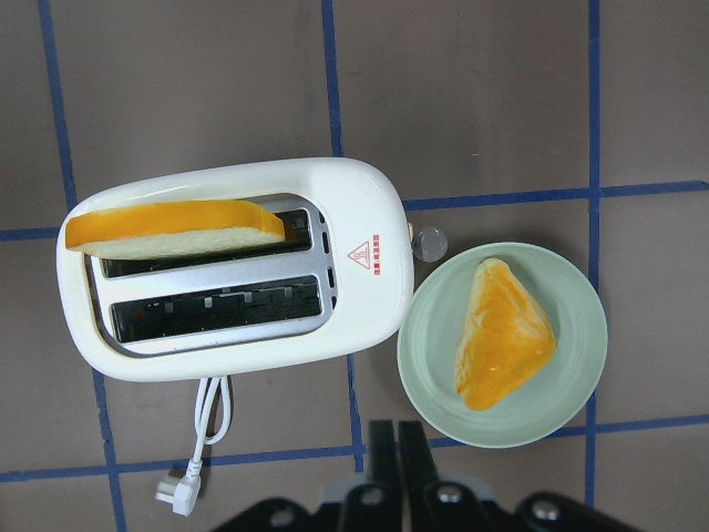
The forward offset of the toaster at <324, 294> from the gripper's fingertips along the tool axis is 6.7 inches.
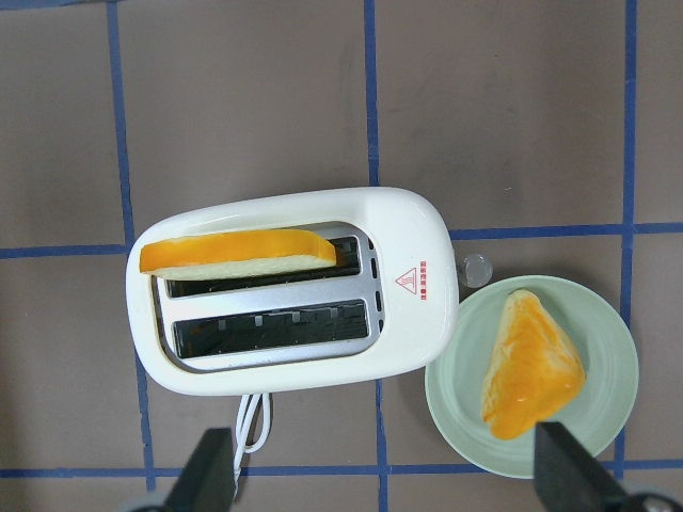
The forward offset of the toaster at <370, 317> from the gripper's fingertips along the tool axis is 6.6 inches.
